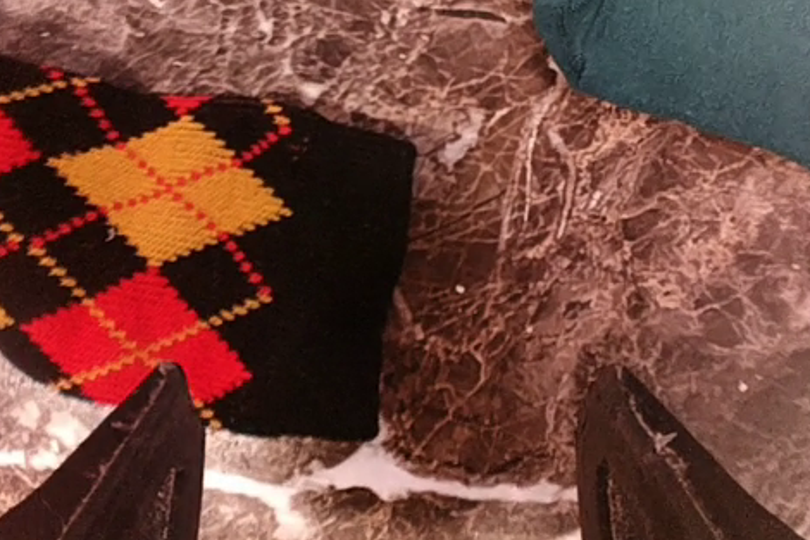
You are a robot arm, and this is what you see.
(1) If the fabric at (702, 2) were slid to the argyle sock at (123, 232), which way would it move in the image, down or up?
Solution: down
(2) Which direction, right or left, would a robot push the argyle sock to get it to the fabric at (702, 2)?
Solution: right
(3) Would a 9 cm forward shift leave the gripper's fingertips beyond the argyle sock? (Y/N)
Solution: Y
